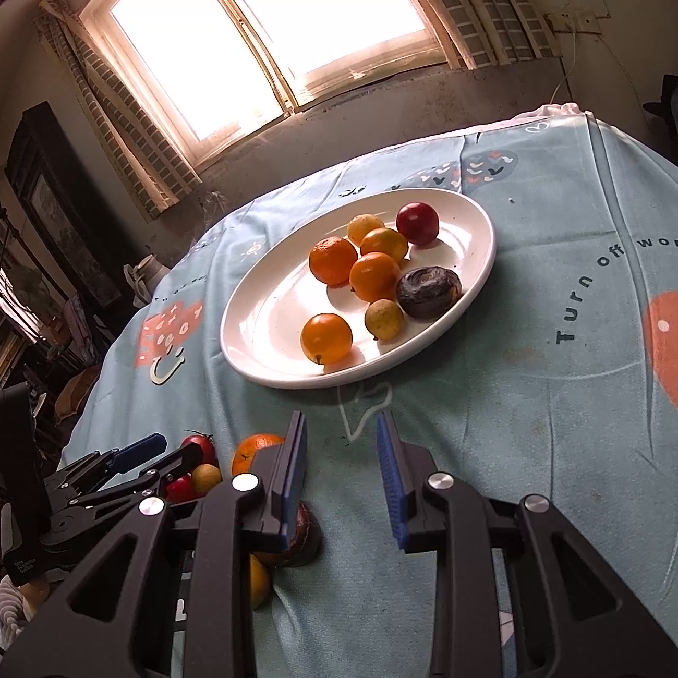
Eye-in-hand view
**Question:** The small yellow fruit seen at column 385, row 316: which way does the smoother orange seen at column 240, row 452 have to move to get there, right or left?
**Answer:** Right.

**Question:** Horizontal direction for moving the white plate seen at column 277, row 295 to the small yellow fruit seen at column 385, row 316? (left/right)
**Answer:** Right.

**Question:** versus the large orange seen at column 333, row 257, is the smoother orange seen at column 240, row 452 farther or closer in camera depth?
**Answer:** Closer.

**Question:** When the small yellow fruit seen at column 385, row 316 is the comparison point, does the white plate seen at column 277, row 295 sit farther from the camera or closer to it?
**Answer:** Farther.

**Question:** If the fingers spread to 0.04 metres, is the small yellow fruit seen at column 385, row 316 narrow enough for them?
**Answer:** Yep.

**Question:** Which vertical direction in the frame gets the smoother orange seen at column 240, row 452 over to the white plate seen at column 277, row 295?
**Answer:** Up.

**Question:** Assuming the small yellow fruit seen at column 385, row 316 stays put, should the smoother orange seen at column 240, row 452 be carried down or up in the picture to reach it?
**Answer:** Up.

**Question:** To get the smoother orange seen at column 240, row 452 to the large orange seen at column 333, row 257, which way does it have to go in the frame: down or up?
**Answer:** Up.

